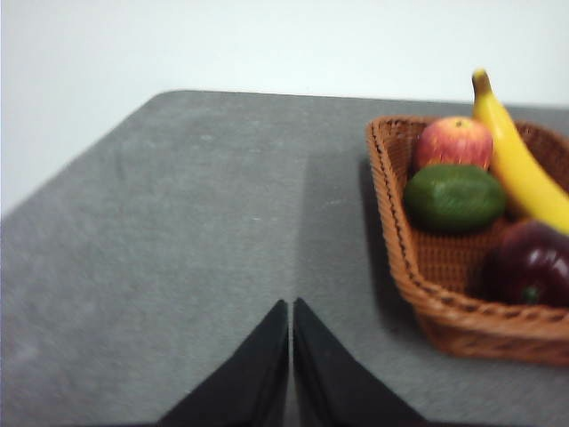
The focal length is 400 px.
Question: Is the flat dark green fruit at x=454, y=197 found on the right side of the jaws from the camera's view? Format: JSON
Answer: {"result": true}

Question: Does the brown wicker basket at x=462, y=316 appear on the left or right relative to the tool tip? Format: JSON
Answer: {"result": "right"}

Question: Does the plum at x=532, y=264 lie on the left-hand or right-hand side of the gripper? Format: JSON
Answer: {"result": "right"}

